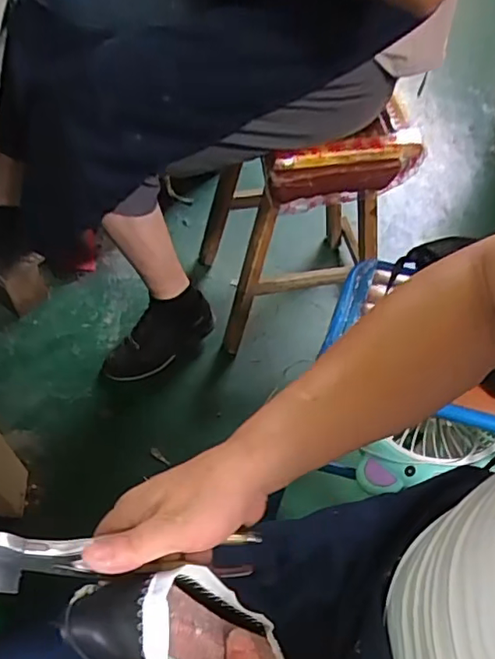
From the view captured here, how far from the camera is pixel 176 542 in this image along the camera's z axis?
0.965 ft

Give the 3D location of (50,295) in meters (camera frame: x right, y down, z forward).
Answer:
(-0.485, -0.052, 1.415)

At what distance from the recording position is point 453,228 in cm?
166.4

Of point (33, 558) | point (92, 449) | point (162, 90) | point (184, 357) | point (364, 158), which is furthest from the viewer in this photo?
point (184, 357)

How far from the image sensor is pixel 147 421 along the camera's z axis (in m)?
1.199

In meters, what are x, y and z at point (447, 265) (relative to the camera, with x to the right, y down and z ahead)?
(0.138, -0.034, 0.416)

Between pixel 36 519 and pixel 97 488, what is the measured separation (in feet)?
0.453

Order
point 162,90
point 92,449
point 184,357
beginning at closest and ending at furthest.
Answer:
point 162,90
point 92,449
point 184,357

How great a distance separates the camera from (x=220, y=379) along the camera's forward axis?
126.2 cm

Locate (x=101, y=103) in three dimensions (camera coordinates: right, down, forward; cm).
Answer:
(-20.5, -28.2, 88.5)

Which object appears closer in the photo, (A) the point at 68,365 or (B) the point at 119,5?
(B) the point at 119,5

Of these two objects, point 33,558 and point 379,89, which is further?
point 379,89

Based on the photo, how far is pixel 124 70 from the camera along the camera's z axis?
0.924 m

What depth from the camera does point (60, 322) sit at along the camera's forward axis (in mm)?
1317

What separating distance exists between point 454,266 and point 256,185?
0.983 m

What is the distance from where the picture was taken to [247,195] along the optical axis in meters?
1.373

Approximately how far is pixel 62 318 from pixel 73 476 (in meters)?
0.395

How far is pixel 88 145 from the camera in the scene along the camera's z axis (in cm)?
93.5

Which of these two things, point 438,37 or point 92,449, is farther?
point 92,449

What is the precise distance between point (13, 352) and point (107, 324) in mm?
218

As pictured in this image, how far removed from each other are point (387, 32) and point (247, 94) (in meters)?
0.197

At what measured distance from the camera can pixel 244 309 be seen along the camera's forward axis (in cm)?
121.1

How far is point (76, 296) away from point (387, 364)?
1.125 metres
